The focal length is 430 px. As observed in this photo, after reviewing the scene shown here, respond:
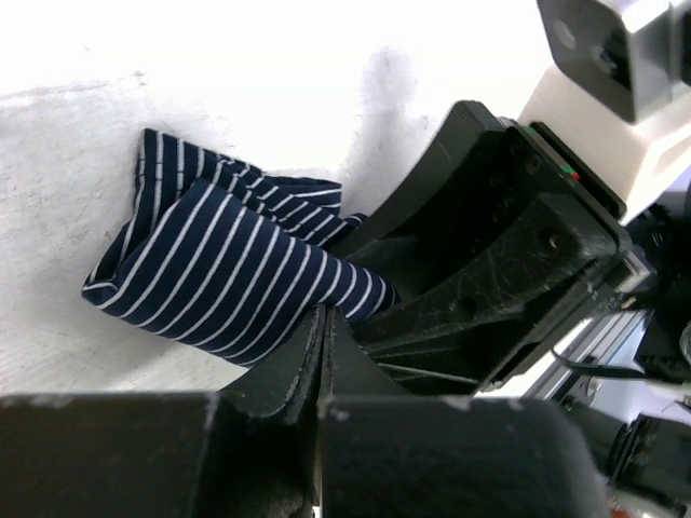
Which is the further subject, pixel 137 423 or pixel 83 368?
pixel 83 368

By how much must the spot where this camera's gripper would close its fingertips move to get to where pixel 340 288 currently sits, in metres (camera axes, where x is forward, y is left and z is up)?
(0.008, -0.004, 0.008)

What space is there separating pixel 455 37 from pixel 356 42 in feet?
0.247

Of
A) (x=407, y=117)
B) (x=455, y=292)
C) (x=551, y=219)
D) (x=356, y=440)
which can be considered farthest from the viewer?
(x=407, y=117)

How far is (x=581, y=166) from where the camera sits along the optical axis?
13.8 centimetres

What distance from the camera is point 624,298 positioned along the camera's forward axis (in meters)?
0.170

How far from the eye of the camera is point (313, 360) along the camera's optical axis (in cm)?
9.4

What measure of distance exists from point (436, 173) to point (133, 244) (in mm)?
111

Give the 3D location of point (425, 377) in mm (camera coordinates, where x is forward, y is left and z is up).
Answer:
(177, -34, -47)

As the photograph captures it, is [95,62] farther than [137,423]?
Yes

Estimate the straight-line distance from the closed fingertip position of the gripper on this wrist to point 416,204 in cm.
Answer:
5.4

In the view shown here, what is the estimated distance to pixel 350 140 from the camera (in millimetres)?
203

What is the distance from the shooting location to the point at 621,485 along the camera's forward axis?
387 mm

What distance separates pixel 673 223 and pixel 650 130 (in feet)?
0.247

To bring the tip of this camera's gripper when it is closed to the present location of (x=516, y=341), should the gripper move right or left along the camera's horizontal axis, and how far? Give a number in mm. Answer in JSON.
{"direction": "right", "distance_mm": 67}

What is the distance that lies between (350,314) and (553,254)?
0.239 ft

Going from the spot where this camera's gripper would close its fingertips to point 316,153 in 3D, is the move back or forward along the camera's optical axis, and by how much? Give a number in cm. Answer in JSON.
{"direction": "forward", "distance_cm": 4.2}

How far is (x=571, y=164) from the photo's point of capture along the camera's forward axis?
0.141 meters

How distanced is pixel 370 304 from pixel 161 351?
83 mm

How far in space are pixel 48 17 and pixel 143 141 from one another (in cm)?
4.1

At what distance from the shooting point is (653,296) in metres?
0.176

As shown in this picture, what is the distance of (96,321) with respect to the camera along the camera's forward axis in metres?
0.146

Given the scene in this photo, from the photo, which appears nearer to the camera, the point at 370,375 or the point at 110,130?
the point at 370,375

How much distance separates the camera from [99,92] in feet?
0.437

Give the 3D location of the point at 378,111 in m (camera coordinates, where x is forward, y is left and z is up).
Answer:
(0.211, -0.017, 0.076)

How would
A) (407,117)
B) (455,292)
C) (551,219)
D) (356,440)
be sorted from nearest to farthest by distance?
(356,440) → (551,219) → (455,292) → (407,117)

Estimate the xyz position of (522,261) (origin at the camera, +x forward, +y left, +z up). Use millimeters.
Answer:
(129, -54, 1)
